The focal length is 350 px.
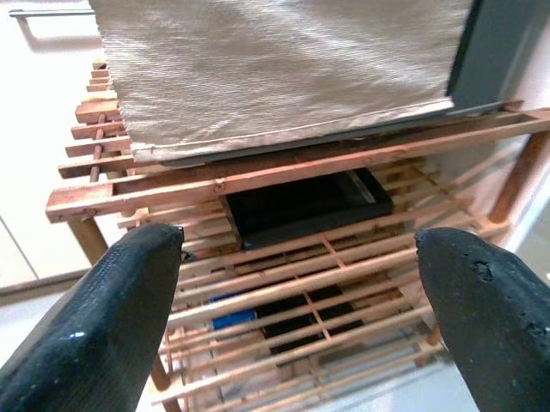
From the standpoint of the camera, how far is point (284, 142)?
0.338 meters

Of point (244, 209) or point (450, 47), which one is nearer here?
point (450, 47)

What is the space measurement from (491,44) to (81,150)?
468 mm

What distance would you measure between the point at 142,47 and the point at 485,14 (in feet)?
1.078

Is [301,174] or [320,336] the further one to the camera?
[320,336]

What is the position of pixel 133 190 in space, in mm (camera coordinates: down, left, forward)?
(-11, 136, 333)

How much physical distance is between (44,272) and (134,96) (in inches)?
33.29

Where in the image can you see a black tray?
(301, 207)

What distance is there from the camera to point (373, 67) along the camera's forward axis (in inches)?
12.91

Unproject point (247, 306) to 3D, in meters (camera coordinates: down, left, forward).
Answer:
(0.138, 0.036, 0.454)

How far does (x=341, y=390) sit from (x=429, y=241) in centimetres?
80.4

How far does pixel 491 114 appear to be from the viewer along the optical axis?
0.434m

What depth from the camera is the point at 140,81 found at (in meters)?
0.278

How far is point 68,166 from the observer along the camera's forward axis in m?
0.355

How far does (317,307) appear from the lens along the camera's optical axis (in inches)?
24.66

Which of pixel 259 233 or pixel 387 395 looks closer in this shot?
pixel 259 233

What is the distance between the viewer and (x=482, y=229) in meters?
0.547

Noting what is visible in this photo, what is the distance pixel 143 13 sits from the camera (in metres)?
0.254
